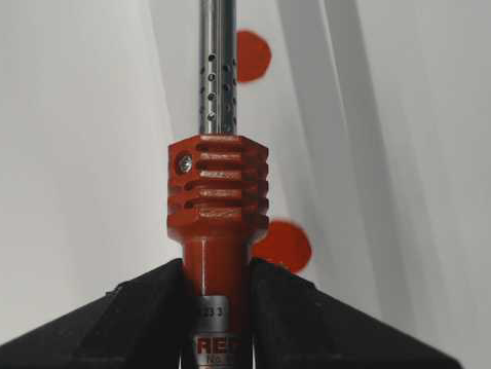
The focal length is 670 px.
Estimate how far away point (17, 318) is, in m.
0.23
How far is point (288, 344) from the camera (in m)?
0.09
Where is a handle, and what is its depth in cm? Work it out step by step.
Position in the image: (217, 268)
Edge pixels: (174, 237), (259, 237)
Size in pixels = 259 - 174 = 85 px
True size ~ 2.0 cm
Distance = focal length * true size / size in pixels = 670 * 2.0 / 85 = 15.8 cm
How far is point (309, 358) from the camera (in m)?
0.09
